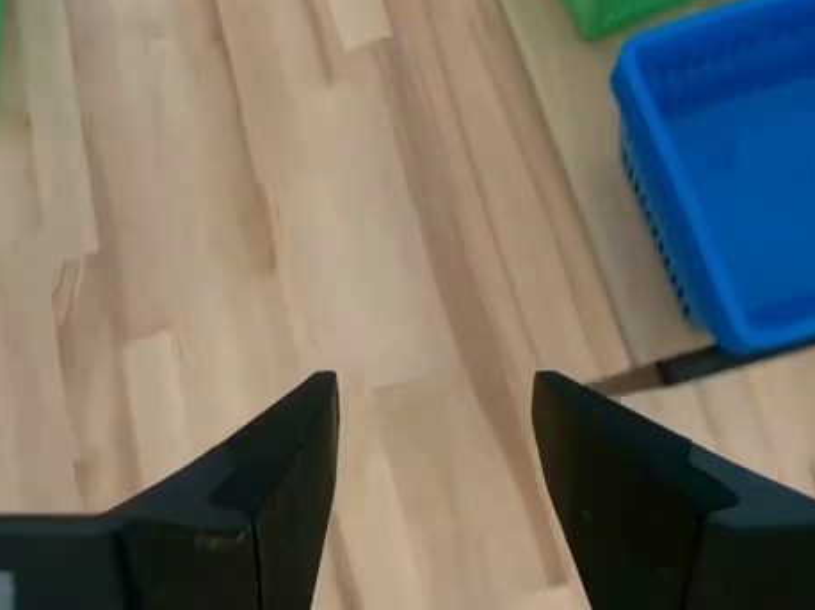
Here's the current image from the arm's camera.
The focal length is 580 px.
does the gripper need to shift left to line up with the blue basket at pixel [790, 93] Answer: No
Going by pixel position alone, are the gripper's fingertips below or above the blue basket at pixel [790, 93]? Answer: Below
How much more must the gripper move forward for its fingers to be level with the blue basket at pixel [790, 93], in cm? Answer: 16.1 centimetres
